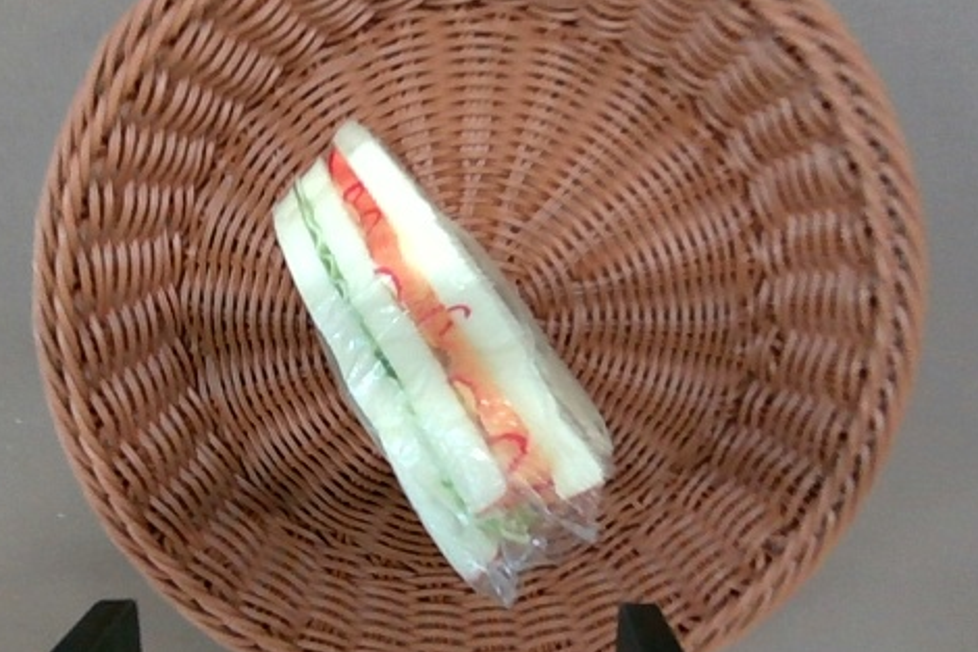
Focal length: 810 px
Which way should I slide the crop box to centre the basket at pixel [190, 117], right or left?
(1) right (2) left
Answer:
2
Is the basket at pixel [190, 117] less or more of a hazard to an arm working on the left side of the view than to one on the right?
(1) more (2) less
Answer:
1
